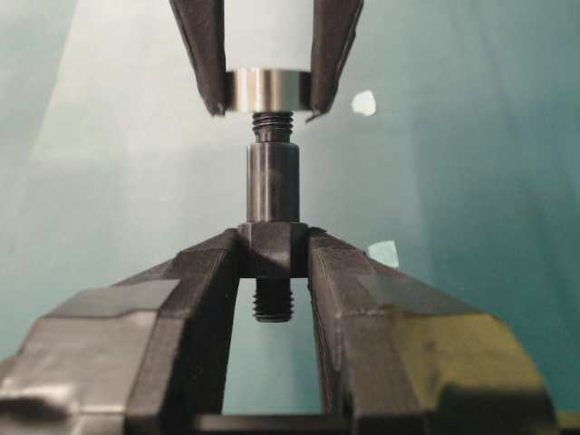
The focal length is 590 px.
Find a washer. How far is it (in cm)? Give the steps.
Pixel: (265, 91)
Opposite edges: (227, 91), (309, 91)
Apparent size = 309 - 227 = 82 px
Physical size ~ 2.2 cm
Distance from the camera = focal length * physical size / apparent size = 590 * 2.2 / 82 = 15.8 cm
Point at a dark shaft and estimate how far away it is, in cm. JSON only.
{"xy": [273, 186], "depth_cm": 15.6}
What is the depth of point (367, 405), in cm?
6.4
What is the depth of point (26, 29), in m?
0.35
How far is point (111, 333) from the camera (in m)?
0.07
